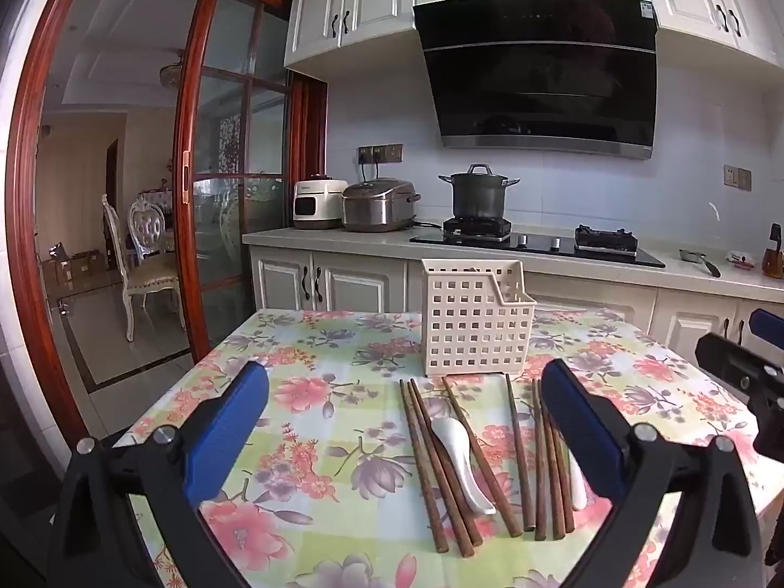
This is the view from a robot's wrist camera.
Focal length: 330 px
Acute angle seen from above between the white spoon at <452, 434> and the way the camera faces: 11 deg
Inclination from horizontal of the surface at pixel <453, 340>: 87 deg
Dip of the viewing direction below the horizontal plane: 17 deg
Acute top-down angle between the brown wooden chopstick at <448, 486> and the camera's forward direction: 7 deg
